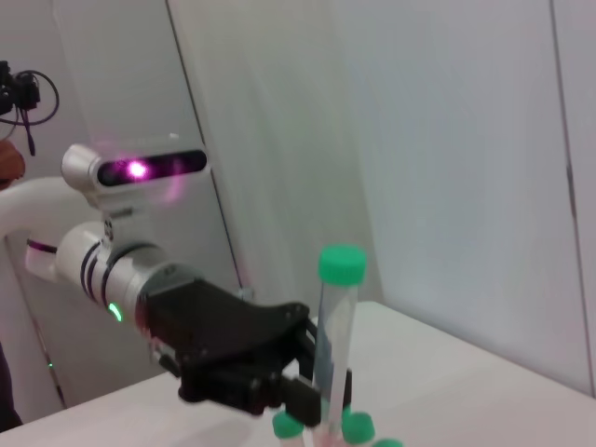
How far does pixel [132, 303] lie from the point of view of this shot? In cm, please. approx. 36.8 centimeters
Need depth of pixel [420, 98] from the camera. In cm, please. approx. 67.7 centimeters
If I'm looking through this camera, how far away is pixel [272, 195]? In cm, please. approx. 156.3 centimeters
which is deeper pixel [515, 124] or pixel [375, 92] pixel [375, 92]
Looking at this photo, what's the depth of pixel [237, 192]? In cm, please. approx. 177.5 centimeters
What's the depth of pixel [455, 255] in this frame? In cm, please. approx. 69.5 centimeters
